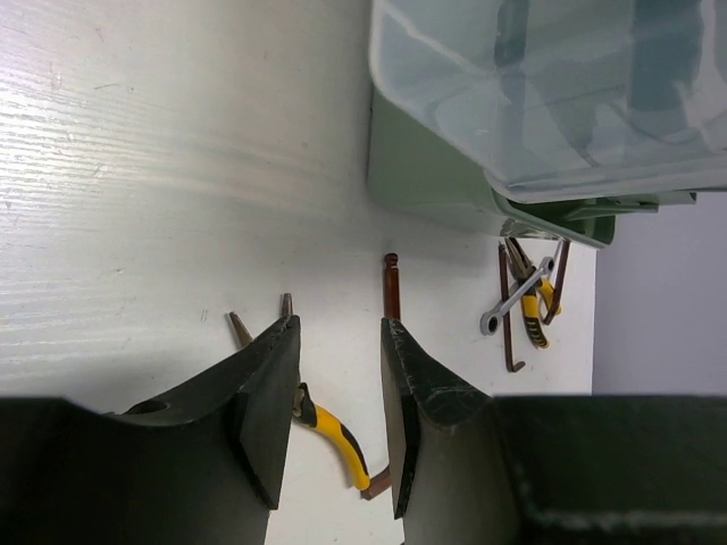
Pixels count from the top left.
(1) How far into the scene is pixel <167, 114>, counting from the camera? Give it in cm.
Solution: Around 21.7 centimetres.
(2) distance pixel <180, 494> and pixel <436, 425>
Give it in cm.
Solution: Looks like 3.6 centimetres.
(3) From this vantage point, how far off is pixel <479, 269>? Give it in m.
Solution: About 0.438 metres.
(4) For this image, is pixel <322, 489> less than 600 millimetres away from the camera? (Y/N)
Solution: Y
